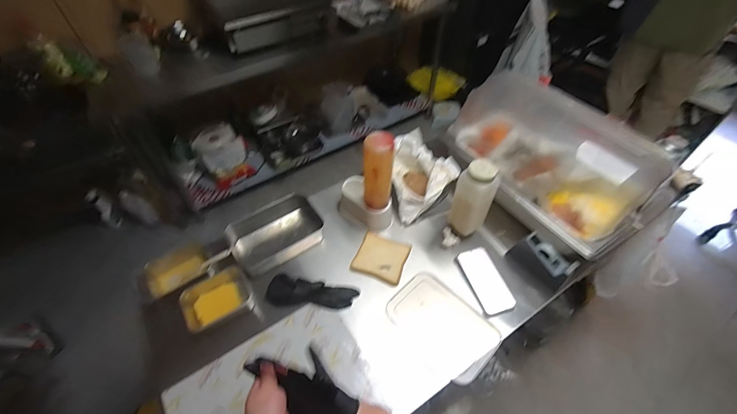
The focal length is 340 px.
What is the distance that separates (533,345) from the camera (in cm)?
151.9

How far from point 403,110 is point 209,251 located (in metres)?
2.21

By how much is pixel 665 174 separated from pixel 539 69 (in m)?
1.39

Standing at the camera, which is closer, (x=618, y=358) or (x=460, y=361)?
(x=460, y=361)

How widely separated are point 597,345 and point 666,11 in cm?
168.9

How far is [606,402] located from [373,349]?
4.346ft

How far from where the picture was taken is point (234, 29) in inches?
64.79

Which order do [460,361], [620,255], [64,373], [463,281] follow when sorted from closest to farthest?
1. [460,361]
2. [463,281]
3. [620,255]
4. [64,373]

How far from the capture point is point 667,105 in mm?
1930

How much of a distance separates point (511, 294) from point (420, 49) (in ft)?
7.42

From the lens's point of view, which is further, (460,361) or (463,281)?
(463,281)

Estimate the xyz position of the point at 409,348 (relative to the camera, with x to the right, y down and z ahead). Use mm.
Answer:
(89, 308, 734)

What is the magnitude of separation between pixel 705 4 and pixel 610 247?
168.5cm

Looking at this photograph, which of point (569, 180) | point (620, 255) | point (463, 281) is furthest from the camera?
point (620, 255)

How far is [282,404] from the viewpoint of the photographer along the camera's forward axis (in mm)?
484

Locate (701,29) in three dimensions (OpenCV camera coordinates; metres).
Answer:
(1.638, -0.873, 1.663)

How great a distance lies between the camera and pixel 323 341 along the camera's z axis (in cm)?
73.4

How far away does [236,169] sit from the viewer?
90.42 inches

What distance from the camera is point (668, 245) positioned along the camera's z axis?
6.770 ft

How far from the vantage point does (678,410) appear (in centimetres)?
142.4

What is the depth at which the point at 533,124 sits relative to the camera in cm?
95.7

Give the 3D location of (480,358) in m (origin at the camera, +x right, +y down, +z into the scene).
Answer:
(0.237, 0.321, 0.714)
